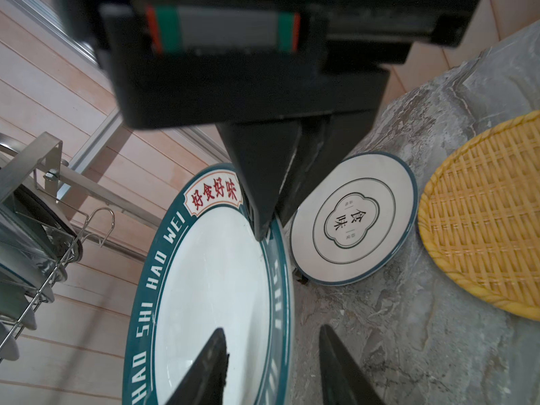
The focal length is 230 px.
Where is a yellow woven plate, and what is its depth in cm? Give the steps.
Position in the image: (511, 211)
Endpoints: (510, 120), (510, 312)
Size in the image = 312 - 120 = 192 px
Real size: about 17.0 cm
Depth = focal length * real size / size in the image = 230 * 17.0 / 192 = 20.4 cm
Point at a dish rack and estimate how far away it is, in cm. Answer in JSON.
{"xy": [40, 155], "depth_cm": 18.0}
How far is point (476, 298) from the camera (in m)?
0.20
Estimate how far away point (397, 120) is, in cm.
36.6
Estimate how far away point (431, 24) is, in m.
0.06
